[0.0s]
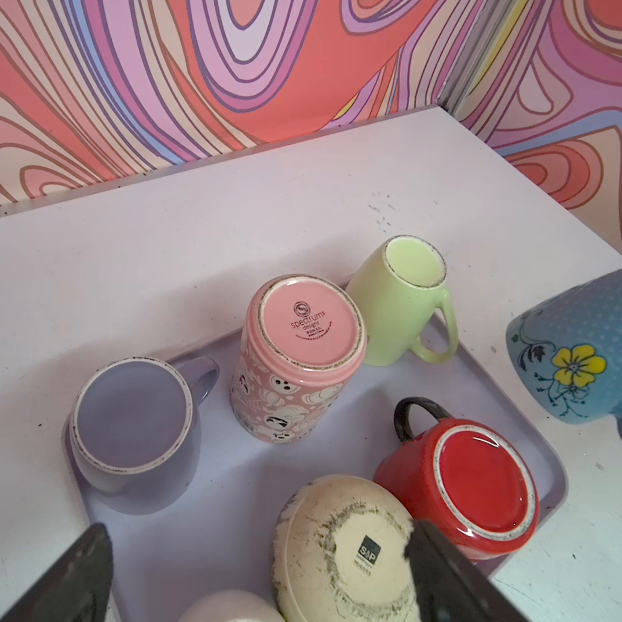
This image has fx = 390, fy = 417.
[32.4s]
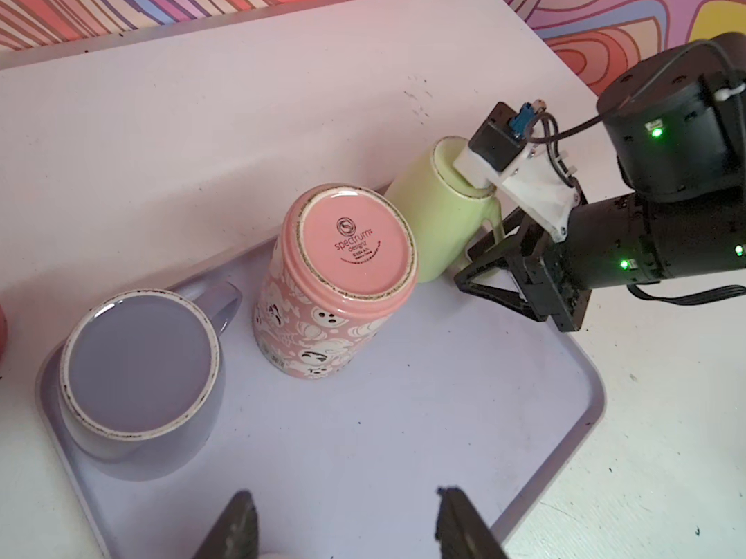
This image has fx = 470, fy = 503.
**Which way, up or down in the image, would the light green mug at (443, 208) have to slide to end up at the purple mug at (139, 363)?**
down

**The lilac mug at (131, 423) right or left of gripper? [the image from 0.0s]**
left

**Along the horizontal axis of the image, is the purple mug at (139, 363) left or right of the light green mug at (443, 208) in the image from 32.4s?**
left

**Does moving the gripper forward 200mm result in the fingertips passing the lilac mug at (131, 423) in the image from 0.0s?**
yes

